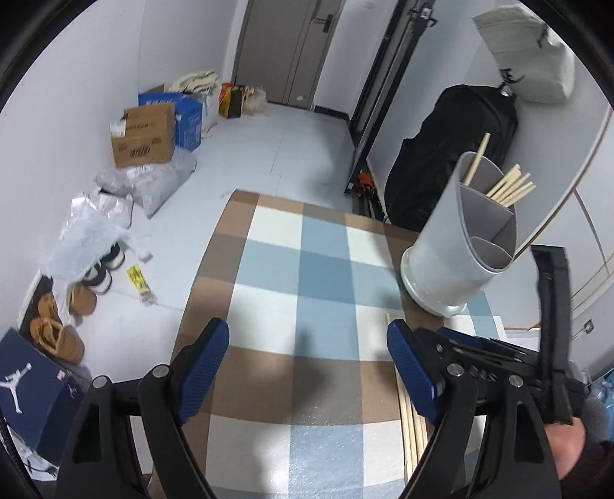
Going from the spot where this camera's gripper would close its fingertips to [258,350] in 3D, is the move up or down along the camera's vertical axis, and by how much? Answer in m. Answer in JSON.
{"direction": "down", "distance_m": 0.040}

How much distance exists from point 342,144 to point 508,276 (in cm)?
152.4

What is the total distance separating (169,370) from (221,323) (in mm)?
37

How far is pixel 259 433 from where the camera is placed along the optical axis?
14.4 cm

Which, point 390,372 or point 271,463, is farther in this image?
point 390,372

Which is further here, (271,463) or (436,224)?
(436,224)

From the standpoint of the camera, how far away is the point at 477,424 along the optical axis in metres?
0.17

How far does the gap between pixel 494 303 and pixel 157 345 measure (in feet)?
2.50

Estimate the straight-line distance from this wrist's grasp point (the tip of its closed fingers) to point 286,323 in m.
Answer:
0.09

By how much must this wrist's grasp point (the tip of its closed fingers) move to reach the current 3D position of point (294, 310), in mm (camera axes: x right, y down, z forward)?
(-11, 12, 94)

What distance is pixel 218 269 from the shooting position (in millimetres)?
229

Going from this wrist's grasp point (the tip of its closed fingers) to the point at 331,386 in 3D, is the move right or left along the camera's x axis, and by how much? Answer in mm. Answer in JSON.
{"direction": "right", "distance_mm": 22}

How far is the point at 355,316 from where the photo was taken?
0.24 meters

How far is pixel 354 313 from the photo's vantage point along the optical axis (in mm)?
239

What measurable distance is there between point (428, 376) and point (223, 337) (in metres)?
0.09

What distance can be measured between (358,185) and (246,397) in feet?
3.65

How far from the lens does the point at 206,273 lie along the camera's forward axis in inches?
8.73

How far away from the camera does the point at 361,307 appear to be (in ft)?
0.81

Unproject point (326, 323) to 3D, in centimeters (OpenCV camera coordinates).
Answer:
(2.0, 5.9, 22.4)

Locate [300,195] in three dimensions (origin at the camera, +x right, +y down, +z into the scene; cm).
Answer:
(-2.7, -30.2, 105.2)

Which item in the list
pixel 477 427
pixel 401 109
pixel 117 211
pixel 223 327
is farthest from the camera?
pixel 401 109

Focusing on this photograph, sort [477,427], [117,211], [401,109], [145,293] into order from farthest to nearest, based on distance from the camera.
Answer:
[401,109]
[117,211]
[145,293]
[477,427]

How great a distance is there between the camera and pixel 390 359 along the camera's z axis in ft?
0.70

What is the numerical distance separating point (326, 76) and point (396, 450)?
2.52 m

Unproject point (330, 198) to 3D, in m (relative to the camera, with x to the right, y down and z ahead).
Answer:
(0.115, -0.304, 1.097)

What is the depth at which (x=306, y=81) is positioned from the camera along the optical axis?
1797 mm

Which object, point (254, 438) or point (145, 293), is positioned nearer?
point (254, 438)
